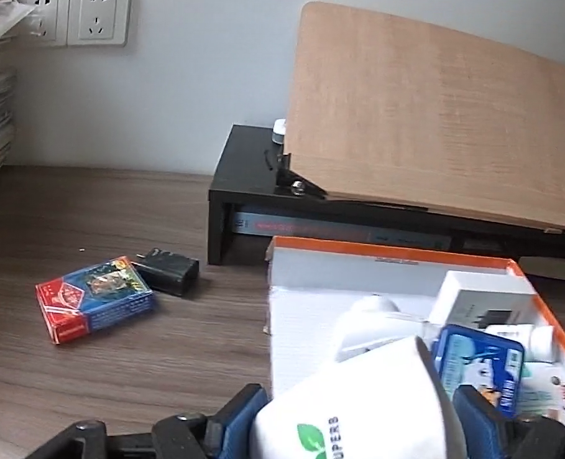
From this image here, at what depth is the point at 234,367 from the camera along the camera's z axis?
0.323m

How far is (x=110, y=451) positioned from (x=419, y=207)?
1.142 ft

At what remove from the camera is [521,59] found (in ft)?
1.691

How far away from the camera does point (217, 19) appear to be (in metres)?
0.529

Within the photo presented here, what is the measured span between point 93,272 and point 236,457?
12.00 inches

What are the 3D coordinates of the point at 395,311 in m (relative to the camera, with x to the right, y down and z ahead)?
(0.077, 0.056, 0.309)

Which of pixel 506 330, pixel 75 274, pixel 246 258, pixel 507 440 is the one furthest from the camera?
pixel 246 258

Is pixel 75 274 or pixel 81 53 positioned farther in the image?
pixel 81 53

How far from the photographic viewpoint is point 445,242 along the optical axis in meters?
0.488

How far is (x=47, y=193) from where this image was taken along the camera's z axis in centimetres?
53.2

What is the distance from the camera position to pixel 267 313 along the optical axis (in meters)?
0.380

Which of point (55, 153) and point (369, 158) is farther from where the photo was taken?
point (55, 153)

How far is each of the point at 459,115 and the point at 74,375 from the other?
43.3 cm

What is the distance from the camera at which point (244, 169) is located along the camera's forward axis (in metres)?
0.441

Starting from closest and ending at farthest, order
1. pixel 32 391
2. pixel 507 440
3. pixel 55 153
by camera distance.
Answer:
1. pixel 507 440
2. pixel 32 391
3. pixel 55 153

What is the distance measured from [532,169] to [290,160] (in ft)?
0.850

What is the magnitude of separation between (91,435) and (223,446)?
32 mm

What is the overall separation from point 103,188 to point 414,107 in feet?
1.241

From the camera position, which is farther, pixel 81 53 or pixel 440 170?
pixel 81 53

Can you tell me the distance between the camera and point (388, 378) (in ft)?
0.343

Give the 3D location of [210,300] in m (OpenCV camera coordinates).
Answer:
(-0.062, 0.058, 0.387)

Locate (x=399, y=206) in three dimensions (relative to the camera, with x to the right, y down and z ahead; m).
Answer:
(0.101, -0.021, 0.396)

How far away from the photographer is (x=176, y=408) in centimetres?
28.4
